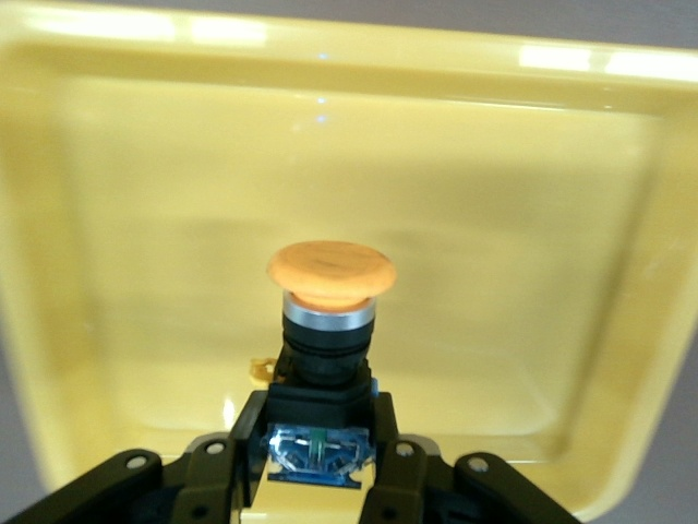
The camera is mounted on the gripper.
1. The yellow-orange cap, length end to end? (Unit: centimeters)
4.0
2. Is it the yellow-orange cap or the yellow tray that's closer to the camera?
yellow-orange cap
